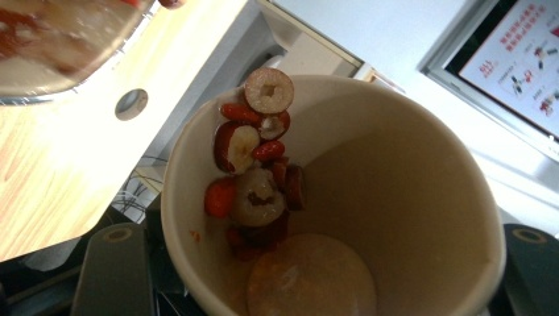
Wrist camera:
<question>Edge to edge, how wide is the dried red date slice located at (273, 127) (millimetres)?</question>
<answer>about 14 mm</answer>
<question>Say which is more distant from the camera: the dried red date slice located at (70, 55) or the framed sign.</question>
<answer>the framed sign</answer>
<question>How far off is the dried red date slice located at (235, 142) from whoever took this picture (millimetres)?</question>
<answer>about 115 mm</answer>
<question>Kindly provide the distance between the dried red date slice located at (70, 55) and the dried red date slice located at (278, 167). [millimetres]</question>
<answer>about 108 mm</answer>
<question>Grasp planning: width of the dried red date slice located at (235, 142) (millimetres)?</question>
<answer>about 17 mm</answer>
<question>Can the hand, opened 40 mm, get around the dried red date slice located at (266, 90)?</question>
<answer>yes</answer>
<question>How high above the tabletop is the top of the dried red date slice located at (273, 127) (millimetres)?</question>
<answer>about 216 mm</answer>
